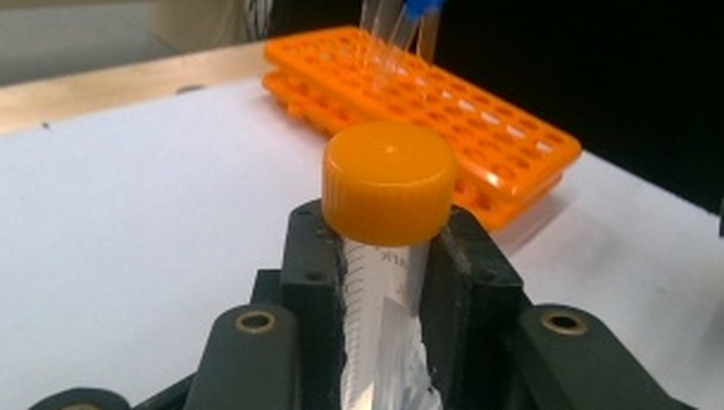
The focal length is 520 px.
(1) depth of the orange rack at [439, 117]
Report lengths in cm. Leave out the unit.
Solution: 39.6
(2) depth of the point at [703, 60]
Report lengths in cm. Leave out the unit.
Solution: 87.9
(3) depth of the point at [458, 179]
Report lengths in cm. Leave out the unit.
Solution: 37.1
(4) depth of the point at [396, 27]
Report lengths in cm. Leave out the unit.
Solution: 36.4
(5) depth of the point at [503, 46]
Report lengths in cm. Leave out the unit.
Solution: 113.0
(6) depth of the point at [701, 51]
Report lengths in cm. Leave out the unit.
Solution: 87.8
